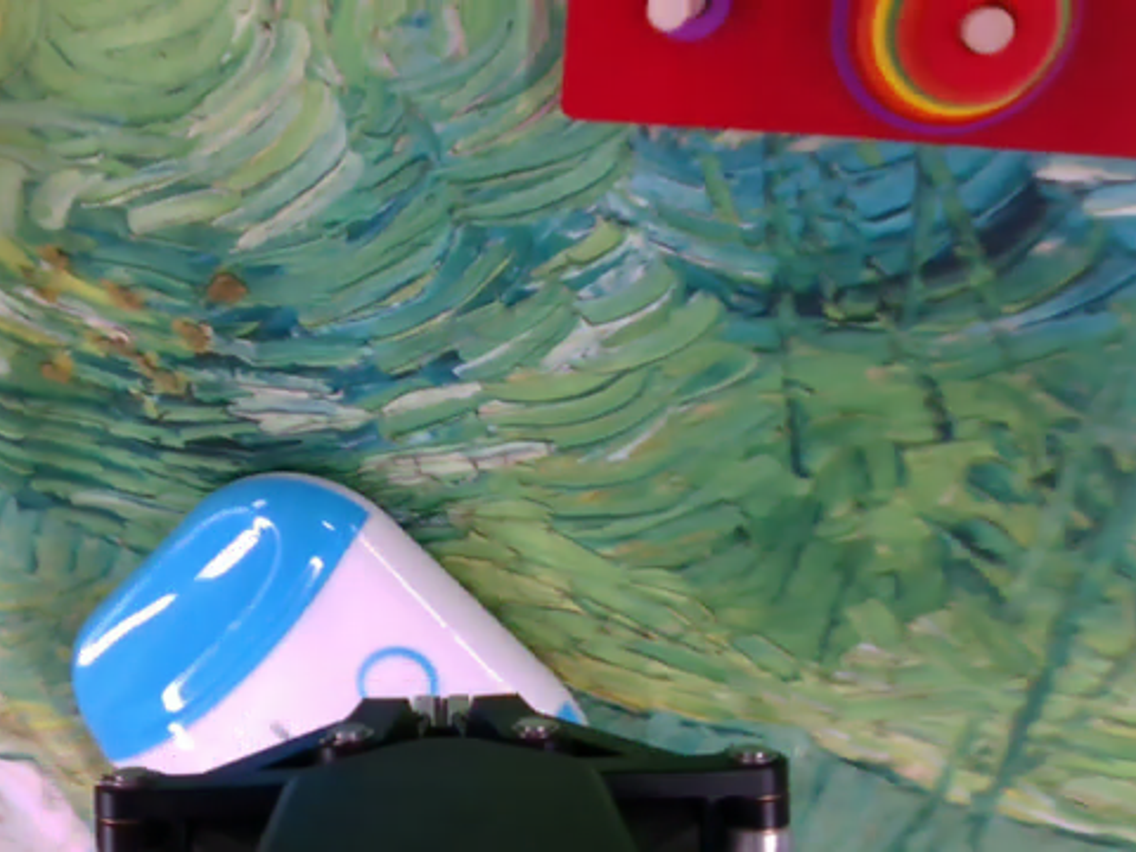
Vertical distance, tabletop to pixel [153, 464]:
0mm
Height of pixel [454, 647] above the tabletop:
24mm
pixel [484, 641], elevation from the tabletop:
20mm
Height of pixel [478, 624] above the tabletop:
18mm
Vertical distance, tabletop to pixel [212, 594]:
24mm
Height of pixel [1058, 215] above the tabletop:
0mm
